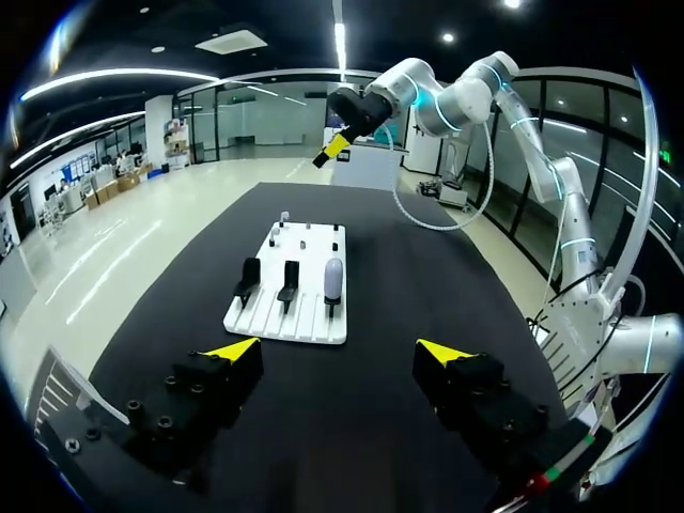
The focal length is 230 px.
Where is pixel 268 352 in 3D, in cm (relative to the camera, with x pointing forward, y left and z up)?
(23.2, 8.8, -10.5)

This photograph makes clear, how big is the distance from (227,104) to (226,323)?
5.97 metres

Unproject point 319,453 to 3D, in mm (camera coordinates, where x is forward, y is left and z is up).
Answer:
(144, 24, -172)

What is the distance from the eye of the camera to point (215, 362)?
68 mm

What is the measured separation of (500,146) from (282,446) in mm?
3815

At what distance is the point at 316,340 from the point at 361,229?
313mm

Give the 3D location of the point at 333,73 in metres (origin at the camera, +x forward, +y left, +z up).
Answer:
(3.551, 0.250, 3.974)

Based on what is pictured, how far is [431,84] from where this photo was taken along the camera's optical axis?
35.9 centimetres

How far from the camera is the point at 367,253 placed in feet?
1.38

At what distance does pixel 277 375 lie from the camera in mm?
209

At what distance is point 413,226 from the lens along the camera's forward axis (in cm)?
55.5

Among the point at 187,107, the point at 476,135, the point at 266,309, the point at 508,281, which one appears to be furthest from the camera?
the point at 187,107

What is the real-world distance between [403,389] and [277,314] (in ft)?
0.58

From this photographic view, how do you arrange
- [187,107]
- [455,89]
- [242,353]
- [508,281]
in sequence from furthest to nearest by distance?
[187,107] > [508,281] > [455,89] > [242,353]

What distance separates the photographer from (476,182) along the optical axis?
3138 millimetres

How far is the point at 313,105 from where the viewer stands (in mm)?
4021

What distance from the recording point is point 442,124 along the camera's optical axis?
14.68 inches

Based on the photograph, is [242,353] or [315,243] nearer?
[242,353]

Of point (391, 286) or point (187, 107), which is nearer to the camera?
point (391, 286)

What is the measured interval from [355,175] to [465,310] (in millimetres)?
2351

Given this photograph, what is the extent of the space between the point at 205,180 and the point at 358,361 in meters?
4.28

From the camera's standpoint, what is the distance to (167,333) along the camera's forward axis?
0.720 feet

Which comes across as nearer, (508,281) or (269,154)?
(508,281)
